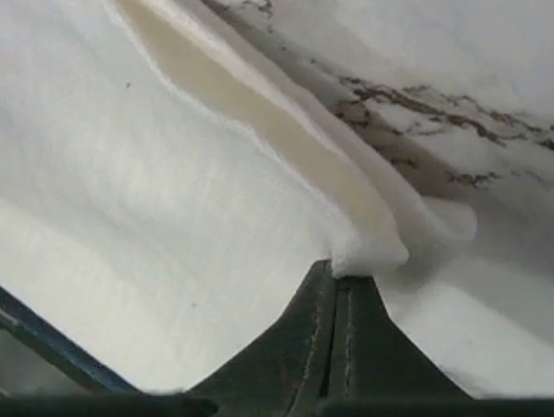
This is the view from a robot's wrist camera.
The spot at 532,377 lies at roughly 0.17 m from the camera.
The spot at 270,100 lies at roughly 0.14 m from the camera.
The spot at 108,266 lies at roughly 0.28 m from the camera.
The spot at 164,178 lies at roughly 0.20 m from the camera.
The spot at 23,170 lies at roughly 0.26 m from the camera.
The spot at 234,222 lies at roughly 0.19 m from the camera.
